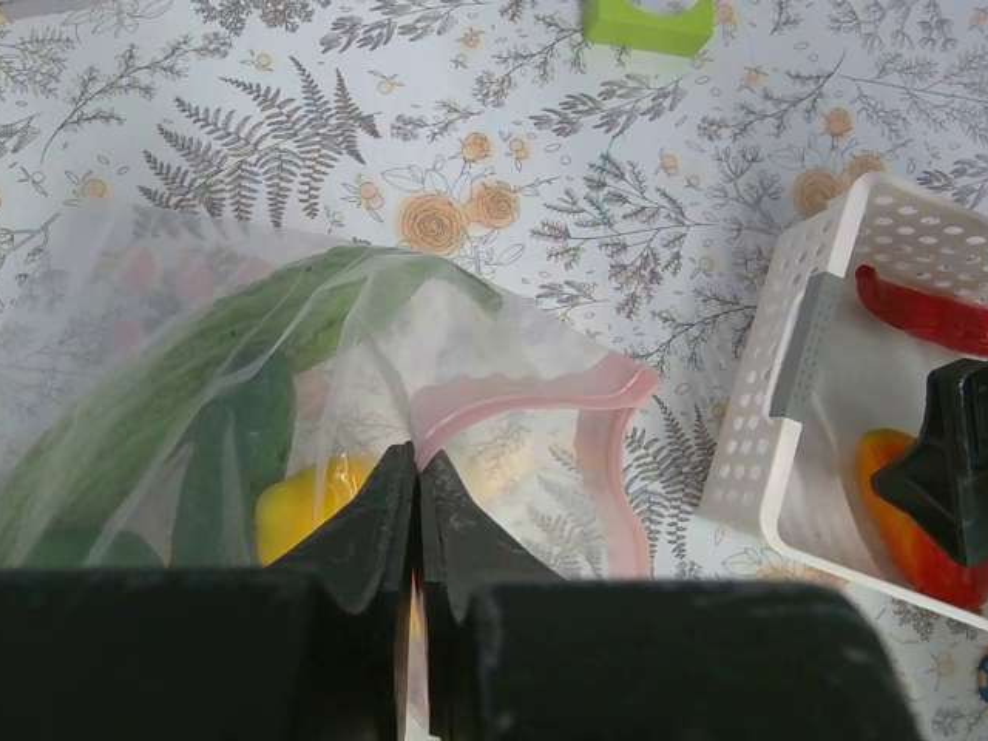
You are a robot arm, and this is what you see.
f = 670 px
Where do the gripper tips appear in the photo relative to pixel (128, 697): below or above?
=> above
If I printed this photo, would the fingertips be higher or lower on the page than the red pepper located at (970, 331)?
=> lower
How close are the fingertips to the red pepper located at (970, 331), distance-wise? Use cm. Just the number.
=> 43.8
